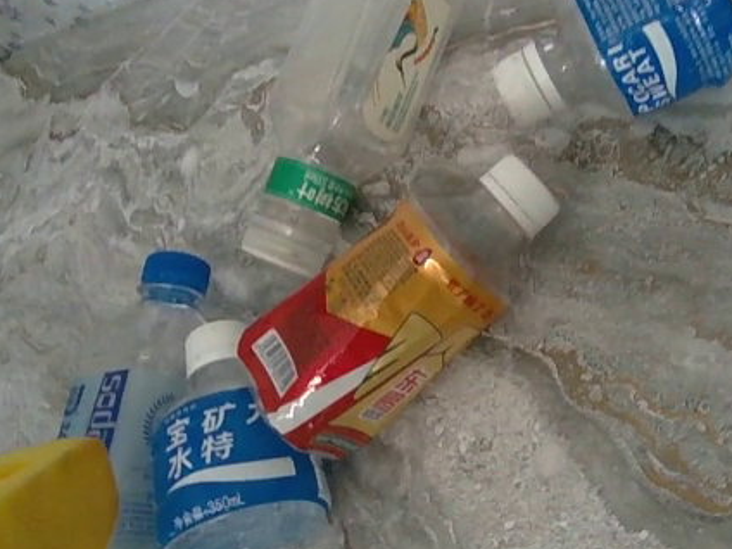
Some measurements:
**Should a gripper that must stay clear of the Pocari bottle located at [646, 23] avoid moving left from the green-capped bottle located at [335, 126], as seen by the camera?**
no

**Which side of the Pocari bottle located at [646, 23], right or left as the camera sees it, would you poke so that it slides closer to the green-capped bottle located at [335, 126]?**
right

